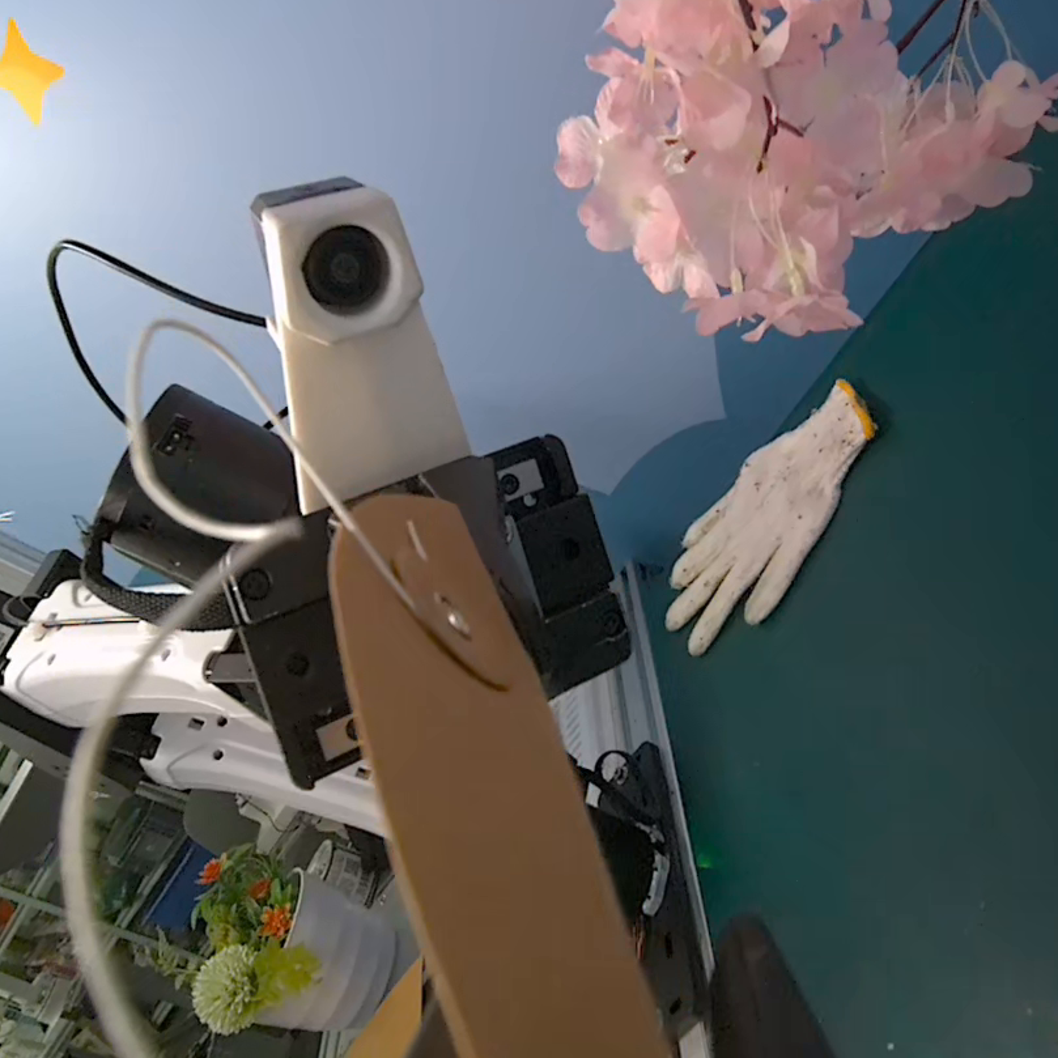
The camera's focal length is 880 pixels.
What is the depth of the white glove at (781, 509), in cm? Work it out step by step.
Physical size: about 22.2 cm
Edge pixels: (683, 626), (866, 409)
Size in pixels = sqrt((866 - 683)^2 + (626 - 409)^2) = 284 px
Distance = focal length * physical size / size in pixels = 880 * 22.2 / 284 = 68.8 cm
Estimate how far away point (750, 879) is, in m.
0.535
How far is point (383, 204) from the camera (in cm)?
21.5
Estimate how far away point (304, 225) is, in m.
0.210
